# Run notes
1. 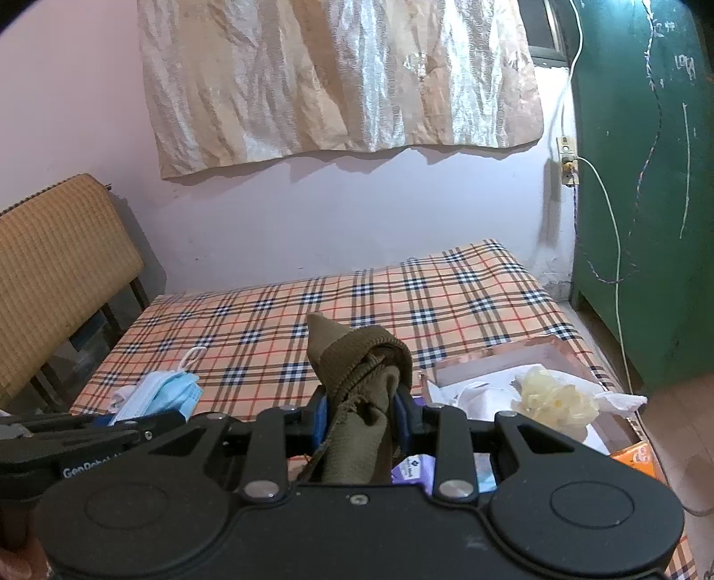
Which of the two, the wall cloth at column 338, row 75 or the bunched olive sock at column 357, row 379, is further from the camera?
The wall cloth.
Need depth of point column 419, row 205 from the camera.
103.4 cm.
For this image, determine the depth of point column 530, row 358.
38.9 cm.
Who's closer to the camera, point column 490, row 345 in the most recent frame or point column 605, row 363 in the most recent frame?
Point column 490, row 345 in the most recent frame.
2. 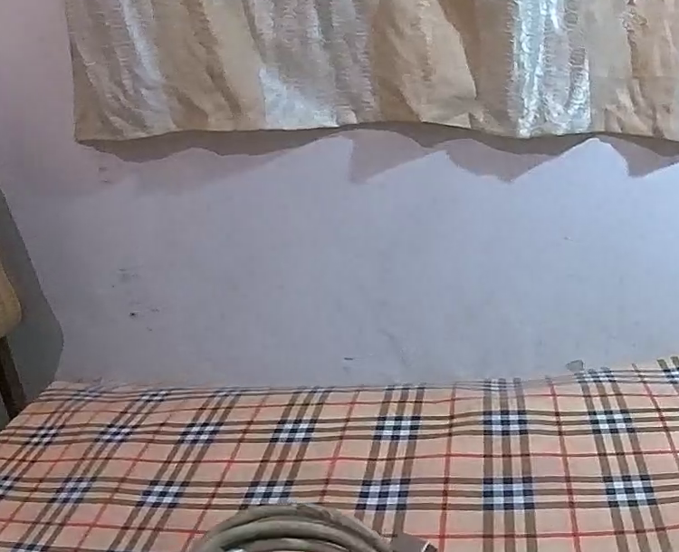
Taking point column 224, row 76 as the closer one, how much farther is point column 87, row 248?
21.0 cm.
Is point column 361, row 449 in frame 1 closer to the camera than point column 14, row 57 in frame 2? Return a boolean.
True
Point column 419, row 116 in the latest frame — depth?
100.1 cm.
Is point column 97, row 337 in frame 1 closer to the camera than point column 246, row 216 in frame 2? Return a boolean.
False
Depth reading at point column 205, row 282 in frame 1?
123.4 cm.
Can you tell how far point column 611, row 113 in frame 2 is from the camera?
95.6 cm.
